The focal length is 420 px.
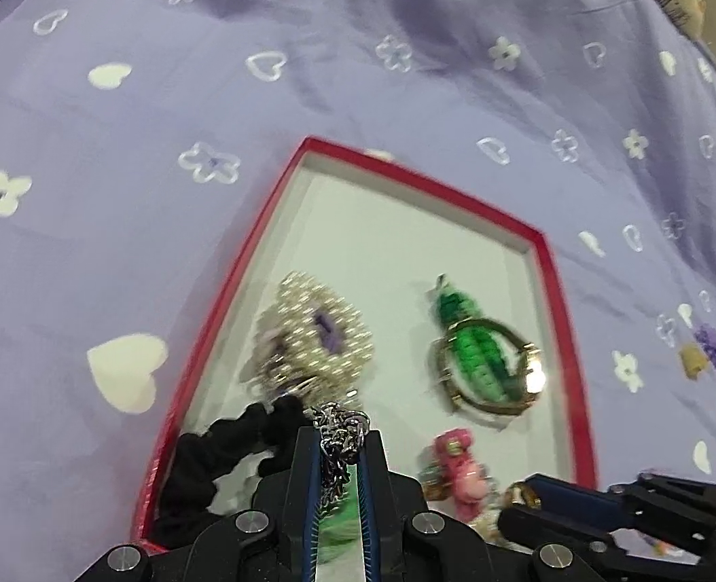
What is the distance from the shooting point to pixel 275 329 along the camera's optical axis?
18.9cm

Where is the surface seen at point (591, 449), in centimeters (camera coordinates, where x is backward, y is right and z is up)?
(-19.9, 13.4, -8.6)

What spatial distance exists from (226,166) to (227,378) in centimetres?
15.2

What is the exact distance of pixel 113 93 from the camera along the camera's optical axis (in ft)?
0.863

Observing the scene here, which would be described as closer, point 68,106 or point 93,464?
point 93,464

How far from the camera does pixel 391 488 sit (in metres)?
0.088

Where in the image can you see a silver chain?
[340,443]

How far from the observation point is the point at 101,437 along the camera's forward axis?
5.46 inches

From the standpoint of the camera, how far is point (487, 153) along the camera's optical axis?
400mm

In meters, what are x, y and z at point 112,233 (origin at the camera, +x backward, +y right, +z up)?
(-0.200, -0.133, 0.035)

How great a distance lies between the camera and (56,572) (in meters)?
0.095

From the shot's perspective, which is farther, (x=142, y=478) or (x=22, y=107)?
(x=22, y=107)

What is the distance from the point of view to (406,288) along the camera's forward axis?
0.268m

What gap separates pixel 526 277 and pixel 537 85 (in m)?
0.288

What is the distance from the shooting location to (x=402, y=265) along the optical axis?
280 mm

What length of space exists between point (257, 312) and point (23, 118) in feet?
0.784

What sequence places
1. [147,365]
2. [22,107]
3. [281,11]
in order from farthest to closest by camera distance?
[281,11] > [22,107] > [147,365]

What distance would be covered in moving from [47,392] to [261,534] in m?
0.131
